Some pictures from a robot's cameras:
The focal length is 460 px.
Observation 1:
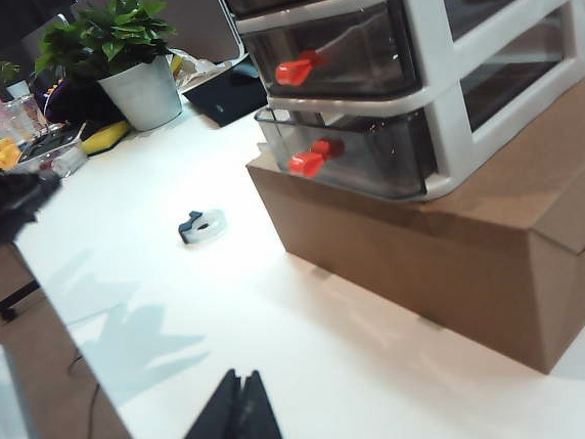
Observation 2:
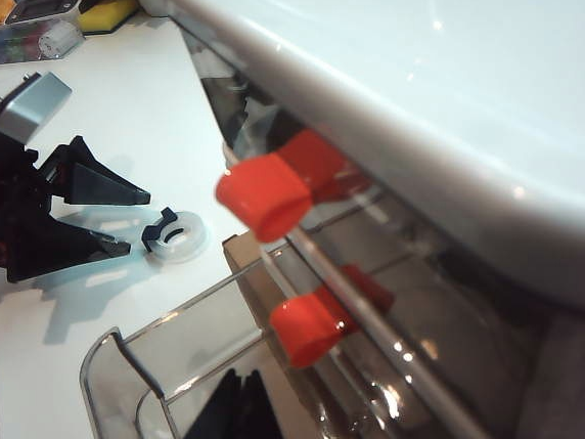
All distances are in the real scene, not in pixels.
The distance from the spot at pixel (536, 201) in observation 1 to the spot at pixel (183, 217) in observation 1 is 427 millimetres.
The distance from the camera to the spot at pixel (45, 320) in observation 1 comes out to 508 millimetres.
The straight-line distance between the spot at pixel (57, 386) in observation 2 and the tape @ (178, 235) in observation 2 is 143 millimetres.
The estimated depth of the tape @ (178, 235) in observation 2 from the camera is 404 millimetres.
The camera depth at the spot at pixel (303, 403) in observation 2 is 279 millimetres.
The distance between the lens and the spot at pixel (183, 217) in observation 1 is 561 millimetres.
